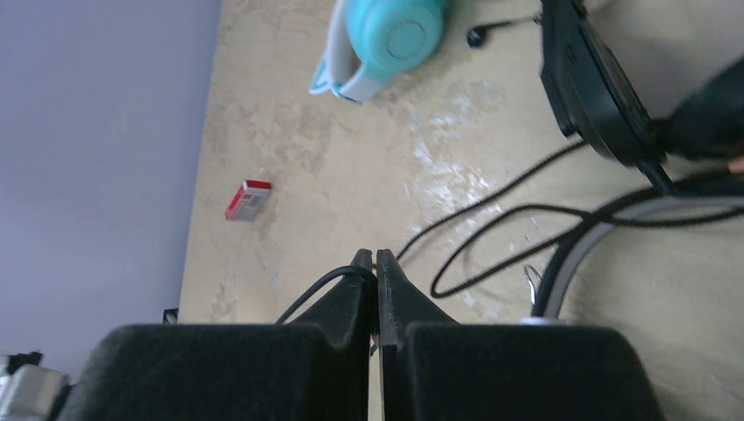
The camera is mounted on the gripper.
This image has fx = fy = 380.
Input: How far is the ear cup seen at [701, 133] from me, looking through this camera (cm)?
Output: 17.2cm
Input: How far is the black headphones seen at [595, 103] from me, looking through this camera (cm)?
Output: 19.1cm
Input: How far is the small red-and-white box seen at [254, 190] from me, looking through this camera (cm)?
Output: 52.2cm
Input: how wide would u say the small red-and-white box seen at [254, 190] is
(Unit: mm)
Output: 42mm
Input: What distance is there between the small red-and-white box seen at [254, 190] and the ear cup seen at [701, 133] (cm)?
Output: 47.2cm
